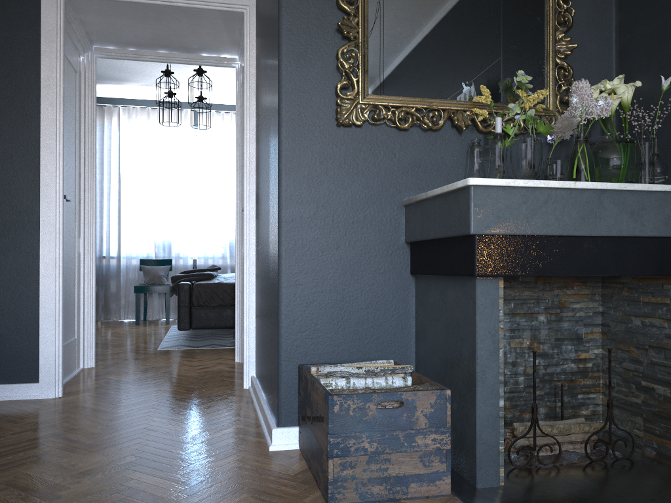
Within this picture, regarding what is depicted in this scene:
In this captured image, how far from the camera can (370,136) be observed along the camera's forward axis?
233 centimetres

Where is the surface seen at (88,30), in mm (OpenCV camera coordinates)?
(-1601, -1492, 3762)

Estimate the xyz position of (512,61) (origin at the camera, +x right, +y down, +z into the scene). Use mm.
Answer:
(744, -839, 2449)

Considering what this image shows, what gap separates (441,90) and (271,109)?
72cm

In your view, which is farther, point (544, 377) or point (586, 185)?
point (544, 377)

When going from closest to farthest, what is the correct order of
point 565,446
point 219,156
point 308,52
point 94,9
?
point 565,446 → point 308,52 → point 94,9 → point 219,156

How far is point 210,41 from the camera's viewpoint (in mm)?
3945

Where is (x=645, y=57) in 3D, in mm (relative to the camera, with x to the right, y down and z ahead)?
(1283, -841, 2407)

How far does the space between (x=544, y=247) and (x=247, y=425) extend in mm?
1486

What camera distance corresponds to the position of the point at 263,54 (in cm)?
289

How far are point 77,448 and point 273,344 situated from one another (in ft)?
2.77

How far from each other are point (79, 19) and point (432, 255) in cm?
284

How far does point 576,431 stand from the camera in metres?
2.13

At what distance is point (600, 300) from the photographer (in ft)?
8.22

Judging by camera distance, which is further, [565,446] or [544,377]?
[544,377]

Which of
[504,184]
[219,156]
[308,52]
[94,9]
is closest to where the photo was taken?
[504,184]

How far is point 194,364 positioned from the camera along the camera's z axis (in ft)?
13.6

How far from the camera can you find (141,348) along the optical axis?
16.4 feet

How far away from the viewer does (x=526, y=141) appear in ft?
7.33

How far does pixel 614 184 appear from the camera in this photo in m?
1.87

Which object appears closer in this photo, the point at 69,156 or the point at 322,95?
the point at 322,95

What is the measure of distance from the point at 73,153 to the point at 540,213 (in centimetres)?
310

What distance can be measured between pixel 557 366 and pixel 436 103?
47.8 inches
